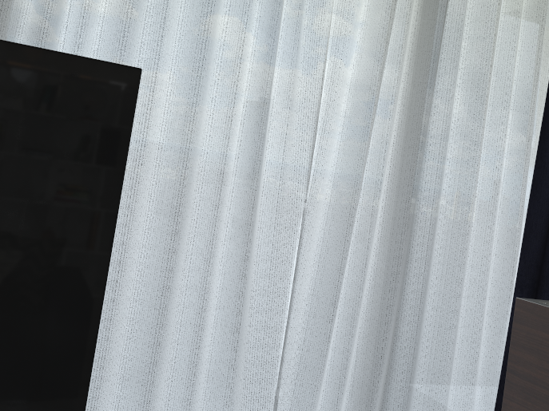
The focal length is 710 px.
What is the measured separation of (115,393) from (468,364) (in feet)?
4.32

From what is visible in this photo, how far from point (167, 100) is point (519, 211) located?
1.42 meters

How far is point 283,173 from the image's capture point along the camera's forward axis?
242cm

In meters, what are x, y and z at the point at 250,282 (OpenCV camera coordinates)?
(-0.08, 0.26, 2.43)

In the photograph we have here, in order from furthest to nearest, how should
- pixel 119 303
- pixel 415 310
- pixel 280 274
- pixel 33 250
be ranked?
1. pixel 415 310
2. pixel 280 274
3. pixel 119 303
4. pixel 33 250

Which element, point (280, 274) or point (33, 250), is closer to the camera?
point (33, 250)

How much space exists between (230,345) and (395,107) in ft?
3.36

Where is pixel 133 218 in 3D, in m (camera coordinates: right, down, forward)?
(-0.44, 0.04, 2.26)

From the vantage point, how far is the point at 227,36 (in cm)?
236

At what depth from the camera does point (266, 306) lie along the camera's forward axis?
2449 mm

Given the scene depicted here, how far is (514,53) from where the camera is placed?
8.85 ft

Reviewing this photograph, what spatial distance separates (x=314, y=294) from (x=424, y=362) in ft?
1.79

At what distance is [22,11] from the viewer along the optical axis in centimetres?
216

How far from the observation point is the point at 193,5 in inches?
90.4

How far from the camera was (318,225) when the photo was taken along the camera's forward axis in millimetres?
2519

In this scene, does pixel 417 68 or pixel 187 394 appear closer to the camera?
pixel 187 394

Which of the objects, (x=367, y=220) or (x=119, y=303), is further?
(x=367, y=220)

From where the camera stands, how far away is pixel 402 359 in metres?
2.64

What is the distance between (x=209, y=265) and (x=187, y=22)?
80 cm

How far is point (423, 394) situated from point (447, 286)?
0.42 m

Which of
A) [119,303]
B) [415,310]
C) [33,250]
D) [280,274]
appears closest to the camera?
[33,250]

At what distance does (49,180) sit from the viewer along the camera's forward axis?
913mm

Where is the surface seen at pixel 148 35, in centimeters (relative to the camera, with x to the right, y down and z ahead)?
(-40, -55, 227)
